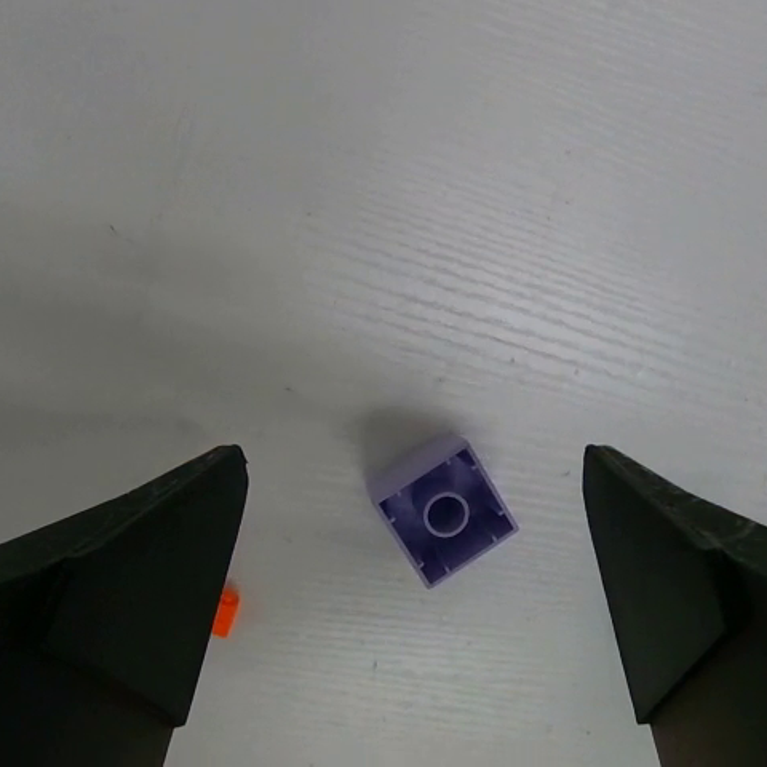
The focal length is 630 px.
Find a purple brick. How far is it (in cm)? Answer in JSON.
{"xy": [438, 502], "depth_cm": 17.8}
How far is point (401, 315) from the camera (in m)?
0.187
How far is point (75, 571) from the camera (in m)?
0.082
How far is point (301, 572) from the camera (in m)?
0.191
